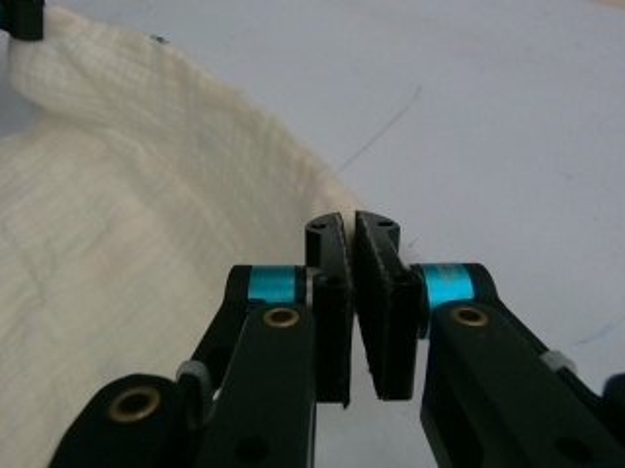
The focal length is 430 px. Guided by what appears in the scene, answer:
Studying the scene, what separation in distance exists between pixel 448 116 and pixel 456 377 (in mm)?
184

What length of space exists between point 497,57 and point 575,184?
0.309 feet

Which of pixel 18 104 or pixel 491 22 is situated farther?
pixel 18 104

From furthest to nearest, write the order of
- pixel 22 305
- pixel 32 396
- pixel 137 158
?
pixel 137 158
pixel 22 305
pixel 32 396

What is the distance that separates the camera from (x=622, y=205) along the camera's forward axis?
174 mm

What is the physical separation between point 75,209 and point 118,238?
0.042 metres

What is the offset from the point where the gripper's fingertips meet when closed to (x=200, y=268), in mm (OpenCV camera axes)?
(-59, 10, 85)

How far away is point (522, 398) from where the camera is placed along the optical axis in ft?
0.173

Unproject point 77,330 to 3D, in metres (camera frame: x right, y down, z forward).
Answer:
(-0.108, 0.044, 0.192)

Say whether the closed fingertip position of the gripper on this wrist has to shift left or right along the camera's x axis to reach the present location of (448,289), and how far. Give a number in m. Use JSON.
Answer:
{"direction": "right", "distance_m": 0.019}

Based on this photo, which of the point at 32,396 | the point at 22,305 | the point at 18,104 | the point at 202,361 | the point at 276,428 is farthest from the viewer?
the point at 18,104

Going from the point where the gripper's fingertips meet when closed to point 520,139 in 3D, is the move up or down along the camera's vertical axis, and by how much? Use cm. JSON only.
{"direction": "up", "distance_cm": 5.1}

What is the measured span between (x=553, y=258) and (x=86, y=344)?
200 millimetres

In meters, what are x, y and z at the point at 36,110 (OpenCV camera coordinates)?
(-0.202, -0.090, 0.303)

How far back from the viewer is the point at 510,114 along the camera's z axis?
0.697 ft

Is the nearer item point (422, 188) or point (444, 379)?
point (444, 379)

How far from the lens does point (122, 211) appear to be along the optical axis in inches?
8.99

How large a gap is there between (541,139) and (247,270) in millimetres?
174

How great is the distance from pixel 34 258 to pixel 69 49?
12.5 cm

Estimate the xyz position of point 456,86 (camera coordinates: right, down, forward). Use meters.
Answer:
(0.078, -0.080, 0.231)

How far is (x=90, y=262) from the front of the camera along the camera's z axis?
8.39 inches

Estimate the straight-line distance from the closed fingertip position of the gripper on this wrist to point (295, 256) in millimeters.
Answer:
70

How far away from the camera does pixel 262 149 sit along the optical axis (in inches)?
7.66

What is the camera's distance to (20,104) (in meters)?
0.313

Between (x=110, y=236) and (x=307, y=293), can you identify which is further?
(x=110, y=236)

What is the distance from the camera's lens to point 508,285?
0.542 ft

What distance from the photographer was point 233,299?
82mm
